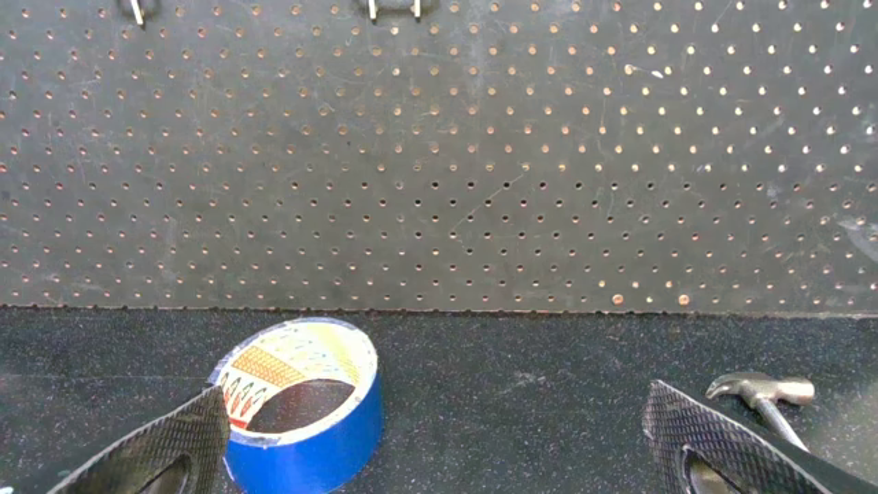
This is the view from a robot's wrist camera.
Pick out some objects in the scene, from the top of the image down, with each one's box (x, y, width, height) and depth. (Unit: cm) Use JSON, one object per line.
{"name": "black pegboard", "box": [0, 0, 878, 314], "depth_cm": 30.9}
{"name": "blue tape roll", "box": [210, 318, 173, 176], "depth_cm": 22.0}
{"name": "metal claw hammer", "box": [705, 372, 110, 79], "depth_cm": 27.2}

